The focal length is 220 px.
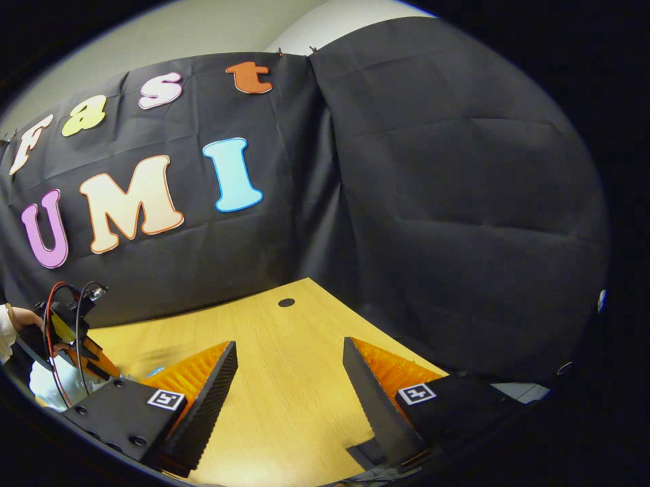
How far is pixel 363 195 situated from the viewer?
32.46 inches

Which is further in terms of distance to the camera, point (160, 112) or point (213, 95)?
point (213, 95)

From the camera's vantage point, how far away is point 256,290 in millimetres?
750

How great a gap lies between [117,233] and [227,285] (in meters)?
0.452

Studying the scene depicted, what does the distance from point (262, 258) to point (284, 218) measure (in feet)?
0.589

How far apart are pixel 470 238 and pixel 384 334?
1.261ft

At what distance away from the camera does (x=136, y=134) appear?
1.546ft

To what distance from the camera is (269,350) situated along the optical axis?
0.448m

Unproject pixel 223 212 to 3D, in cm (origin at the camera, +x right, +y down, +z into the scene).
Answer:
(-32.9, -11.9, 65.8)

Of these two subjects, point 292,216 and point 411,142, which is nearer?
point 411,142

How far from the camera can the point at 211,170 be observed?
629 mm

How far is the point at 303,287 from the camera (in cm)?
77.1

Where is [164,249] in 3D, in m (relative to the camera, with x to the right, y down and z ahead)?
(-0.513, 0.020, 0.569)

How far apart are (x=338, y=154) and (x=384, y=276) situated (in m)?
0.599

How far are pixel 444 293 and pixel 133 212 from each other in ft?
3.525

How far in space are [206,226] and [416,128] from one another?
2.515 feet

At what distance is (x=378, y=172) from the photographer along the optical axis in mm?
730

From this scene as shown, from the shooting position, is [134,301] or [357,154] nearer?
[134,301]

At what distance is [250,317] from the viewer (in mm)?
597

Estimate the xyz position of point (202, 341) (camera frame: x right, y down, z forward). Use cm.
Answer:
(-32.5, 31.1, 47.6)

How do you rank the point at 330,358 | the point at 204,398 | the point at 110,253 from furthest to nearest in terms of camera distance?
1. the point at 110,253
2. the point at 330,358
3. the point at 204,398

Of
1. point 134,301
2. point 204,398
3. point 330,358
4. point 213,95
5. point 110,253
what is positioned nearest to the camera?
point 204,398

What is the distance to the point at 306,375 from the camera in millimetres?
359
